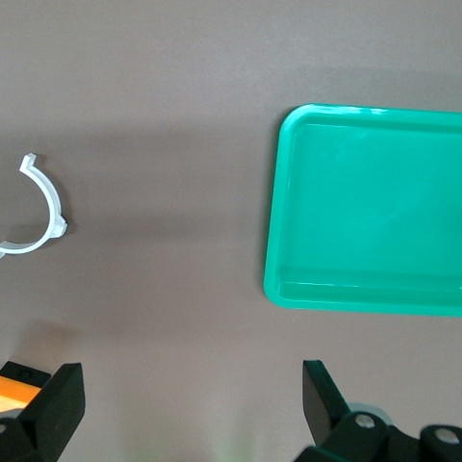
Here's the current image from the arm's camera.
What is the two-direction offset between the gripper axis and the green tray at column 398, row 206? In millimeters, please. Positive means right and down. (251, -56)
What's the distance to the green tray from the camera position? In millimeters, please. 486
